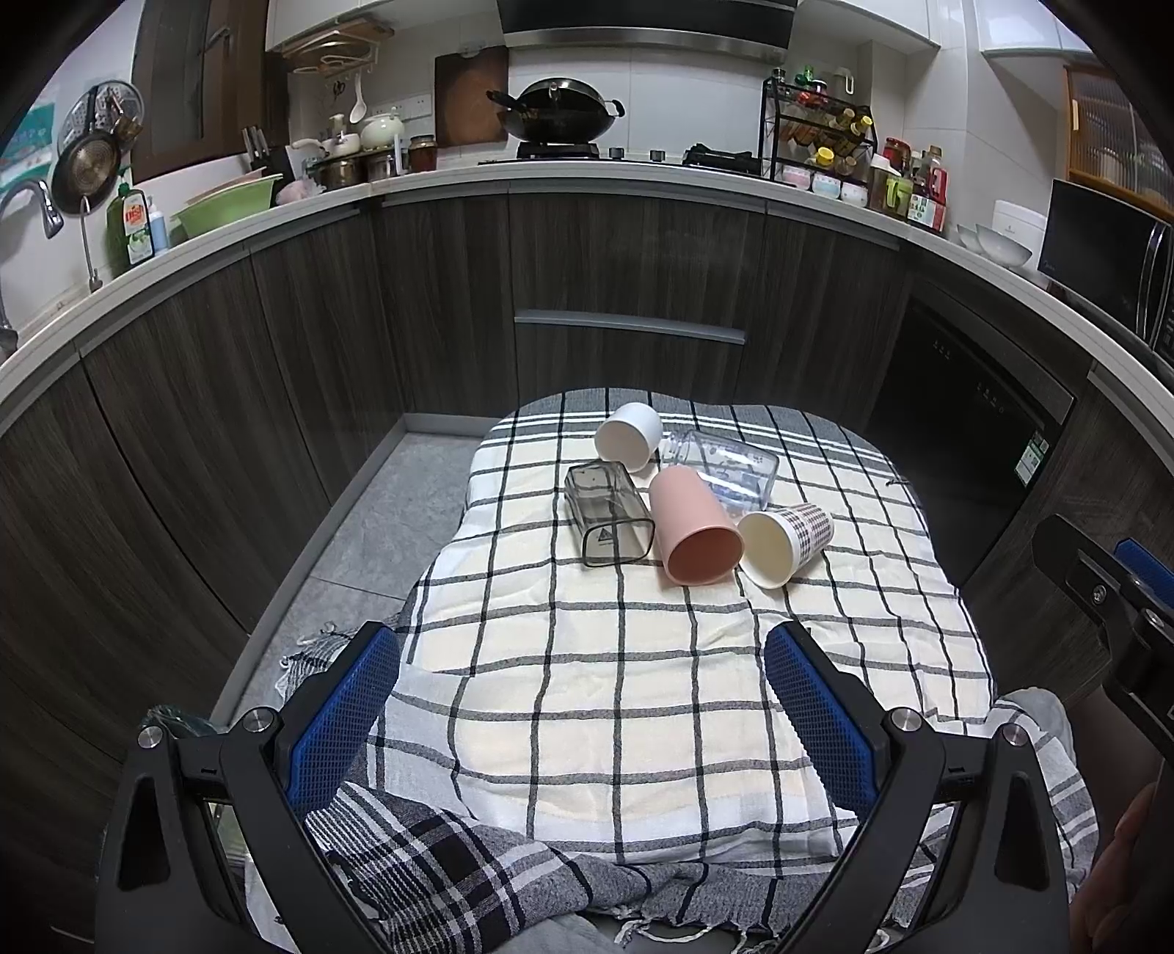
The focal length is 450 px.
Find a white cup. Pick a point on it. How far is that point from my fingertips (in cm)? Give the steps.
Where the fingertips would meet: at (582, 615), depth ≈ 13.1 cm
White cup: at (629, 435), depth ≈ 49.3 cm
Forward = object depth - fingertip depth = 49.3 - 13.1 = 36.2 cm
Right of the fingertips ≈ 5.2 cm
Down from the fingertips ≈ -10.4 cm
Straight-line distance = sqrt(forward^2 + right^2 + down^2) = sqrt(36.2^2 + 5.2^2 + (-10.4)^2) = 38.0 cm
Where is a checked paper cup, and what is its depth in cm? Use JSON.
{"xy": [789, 540], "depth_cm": 36.0}
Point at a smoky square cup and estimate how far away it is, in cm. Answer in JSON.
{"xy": [606, 514], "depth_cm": 45.5}
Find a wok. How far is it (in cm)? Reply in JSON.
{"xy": [558, 111], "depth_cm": 82.9}
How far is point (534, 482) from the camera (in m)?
0.507
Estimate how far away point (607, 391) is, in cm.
66.5
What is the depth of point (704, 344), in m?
1.059
